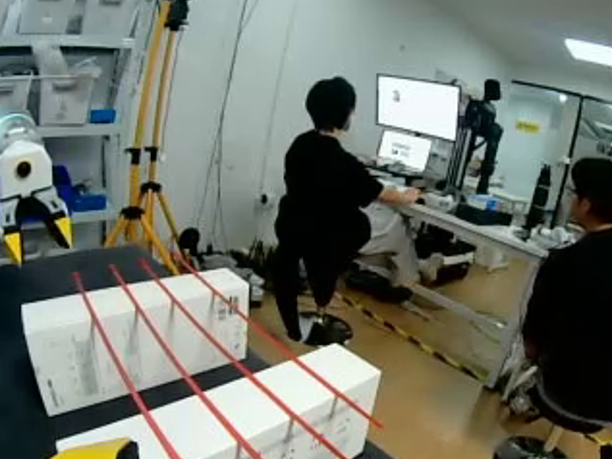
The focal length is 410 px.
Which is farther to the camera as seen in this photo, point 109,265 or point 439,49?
point 439,49

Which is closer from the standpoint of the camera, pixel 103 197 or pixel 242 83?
pixel 103 197

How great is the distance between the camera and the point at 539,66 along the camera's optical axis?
479.7 centimetres

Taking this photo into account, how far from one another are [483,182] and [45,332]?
3.324 m

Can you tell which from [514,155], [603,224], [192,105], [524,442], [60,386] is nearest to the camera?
[60,386]

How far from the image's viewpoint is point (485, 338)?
2265mm

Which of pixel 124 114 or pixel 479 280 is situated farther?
pixel 479 280

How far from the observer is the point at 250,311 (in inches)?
88.37

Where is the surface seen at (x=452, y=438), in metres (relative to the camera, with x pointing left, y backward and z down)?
(-0.571, -1.401, 0.839)

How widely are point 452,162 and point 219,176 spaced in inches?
70.23

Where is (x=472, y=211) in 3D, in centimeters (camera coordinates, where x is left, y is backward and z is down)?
(-77.4, -180.5, -9.7)

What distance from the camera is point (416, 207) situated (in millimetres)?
1991

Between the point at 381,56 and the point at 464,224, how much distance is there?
2.369m

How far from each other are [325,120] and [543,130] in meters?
4.709

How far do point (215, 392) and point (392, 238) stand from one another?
1.871 m

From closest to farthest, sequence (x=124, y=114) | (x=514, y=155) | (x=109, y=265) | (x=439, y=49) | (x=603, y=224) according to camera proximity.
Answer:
1. (x=109, y=265)
2. (x=603, y=224)
3. (x=124, y=114)
4. (x=439, y=49)
5. (x=514, y=155)

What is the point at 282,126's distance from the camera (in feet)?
10.115

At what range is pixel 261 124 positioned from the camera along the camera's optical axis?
2.944m

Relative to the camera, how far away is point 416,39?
3.769 meters

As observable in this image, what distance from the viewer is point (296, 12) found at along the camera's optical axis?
281.9cm

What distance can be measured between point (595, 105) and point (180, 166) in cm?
524.3

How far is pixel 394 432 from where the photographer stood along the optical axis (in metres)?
1.431

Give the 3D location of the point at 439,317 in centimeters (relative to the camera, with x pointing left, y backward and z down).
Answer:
(-86.0, -250.1, 56.7)
